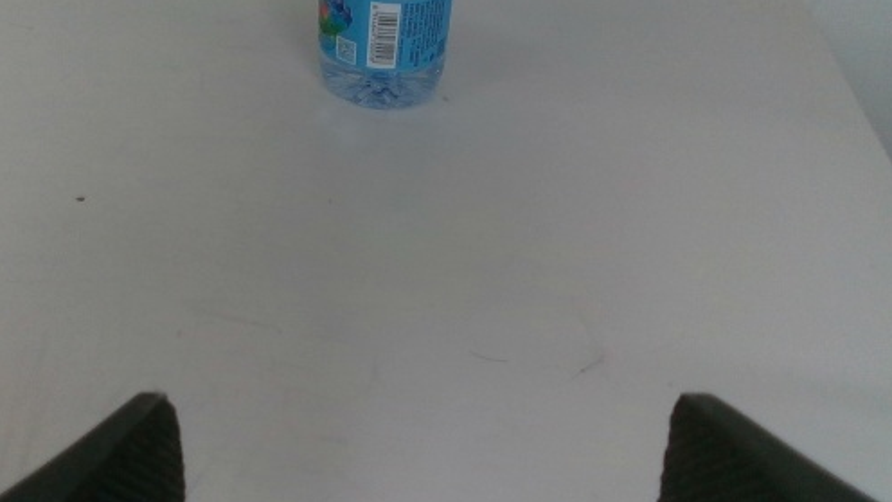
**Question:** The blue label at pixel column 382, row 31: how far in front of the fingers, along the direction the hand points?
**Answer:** 28 centimeters along the approach axis.

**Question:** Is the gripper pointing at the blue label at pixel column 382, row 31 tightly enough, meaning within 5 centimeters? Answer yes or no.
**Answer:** yes

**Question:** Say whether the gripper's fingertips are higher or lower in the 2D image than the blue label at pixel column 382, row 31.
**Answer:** In the 2D image, the gripper's fingertips appear lower than the blue label at pixel column 382, row 31.

